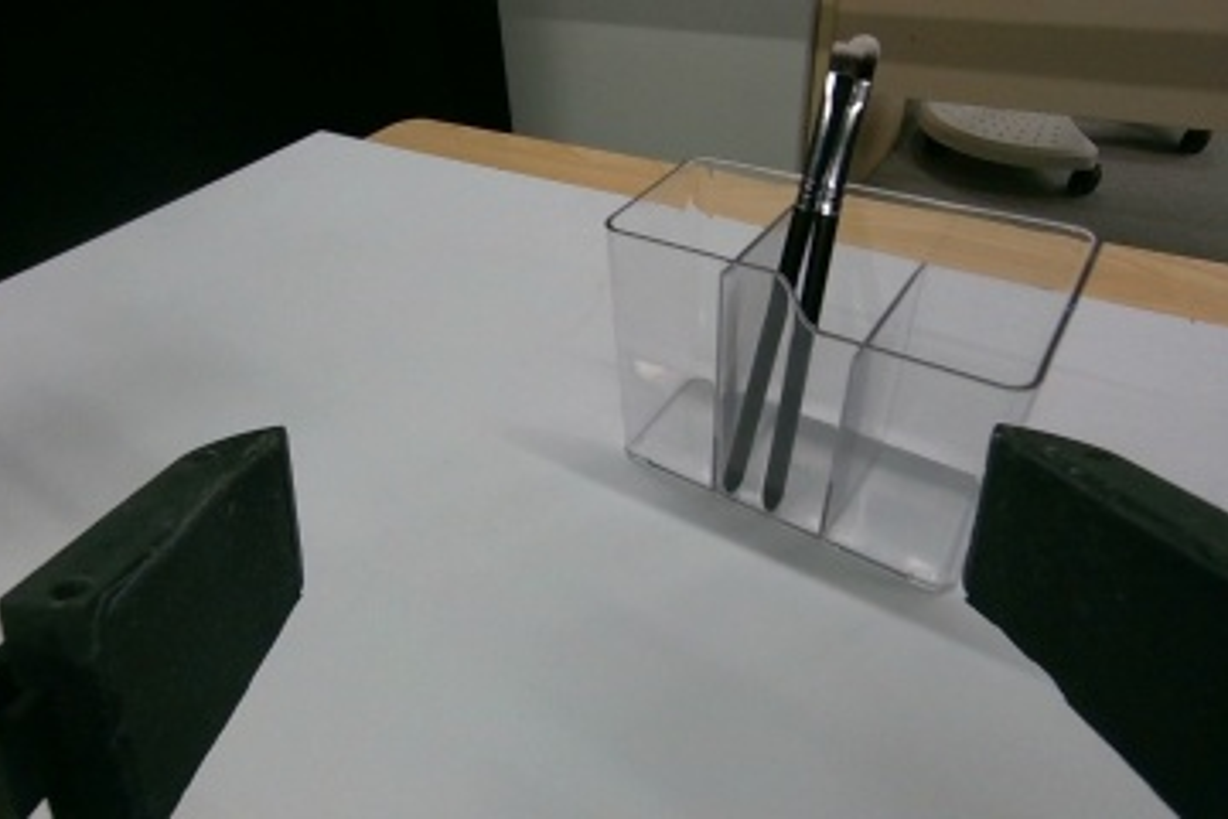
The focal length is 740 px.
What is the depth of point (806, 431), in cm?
23.0
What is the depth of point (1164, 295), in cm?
36.8
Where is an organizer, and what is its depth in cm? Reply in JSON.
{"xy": [956, 281], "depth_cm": 23.5}
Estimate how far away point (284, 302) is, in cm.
42.1
